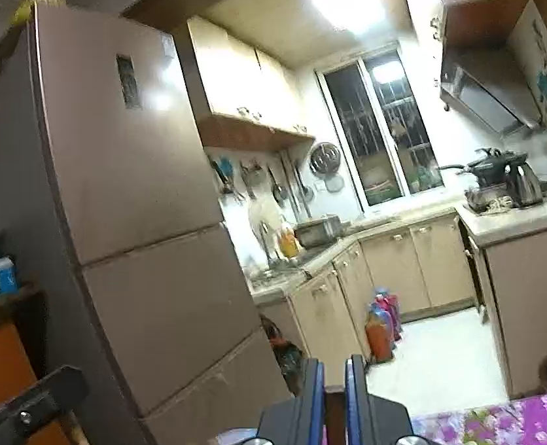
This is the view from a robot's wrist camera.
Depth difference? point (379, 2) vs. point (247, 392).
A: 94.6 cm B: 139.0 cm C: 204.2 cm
B
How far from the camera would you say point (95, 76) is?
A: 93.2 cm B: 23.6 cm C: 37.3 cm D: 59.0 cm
A
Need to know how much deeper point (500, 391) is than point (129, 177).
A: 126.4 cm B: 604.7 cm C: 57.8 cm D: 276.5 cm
C
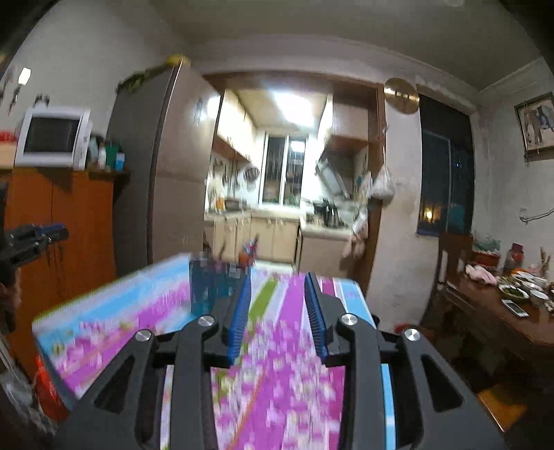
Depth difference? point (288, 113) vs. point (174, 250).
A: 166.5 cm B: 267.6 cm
A
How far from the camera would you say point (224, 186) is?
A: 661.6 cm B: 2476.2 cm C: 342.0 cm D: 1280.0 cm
C
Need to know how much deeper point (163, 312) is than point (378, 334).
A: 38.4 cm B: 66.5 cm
A
